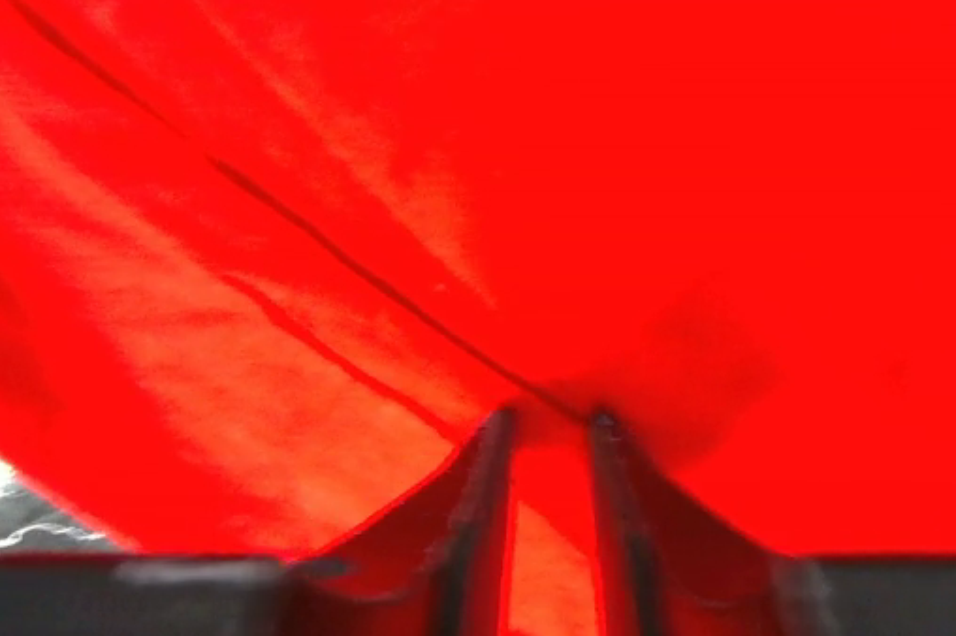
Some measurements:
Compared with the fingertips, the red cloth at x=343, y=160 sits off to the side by 36 millimeters left.
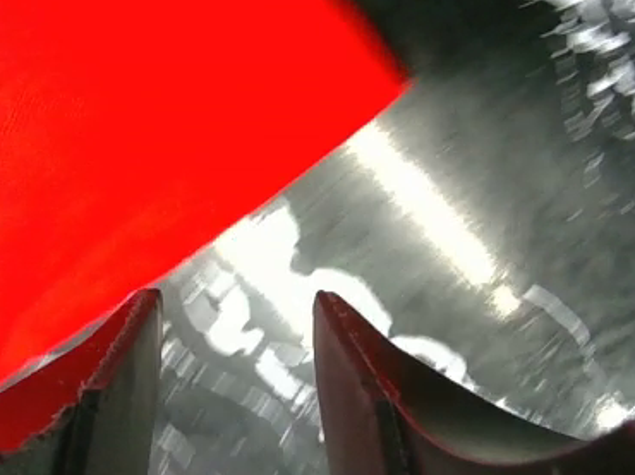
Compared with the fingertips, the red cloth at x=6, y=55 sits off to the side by 80 millimeters left.
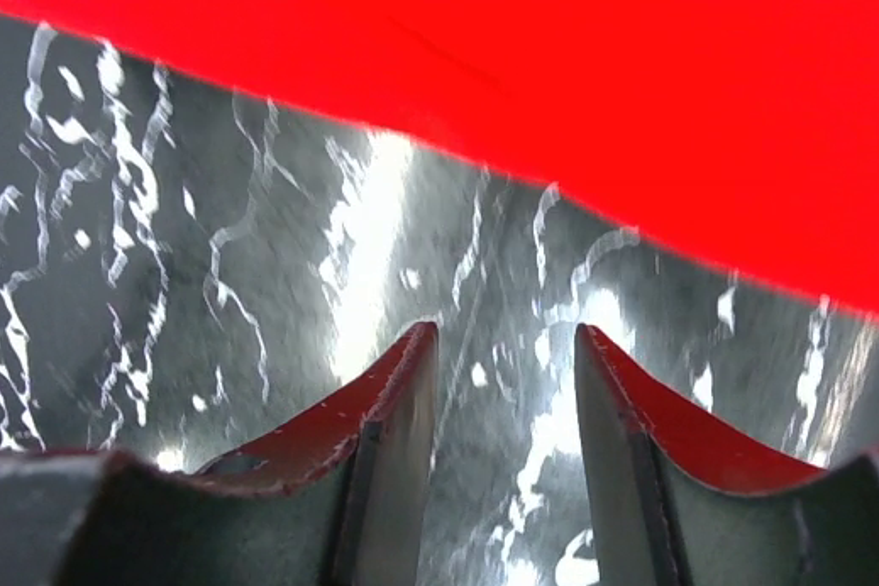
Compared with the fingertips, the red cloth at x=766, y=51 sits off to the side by 88 millimeters right.
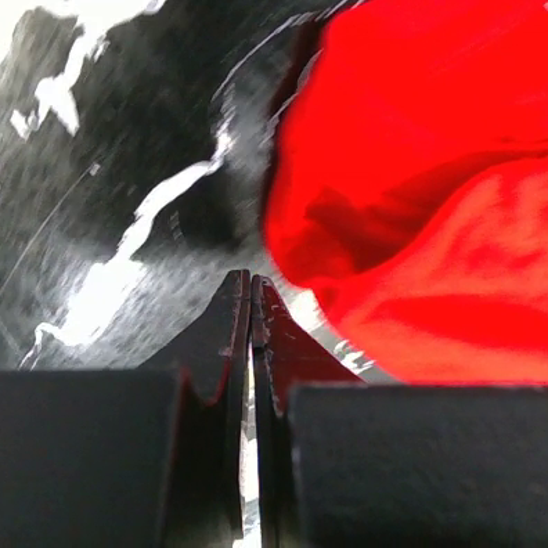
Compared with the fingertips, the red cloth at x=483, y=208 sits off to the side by 67 millimeters right.
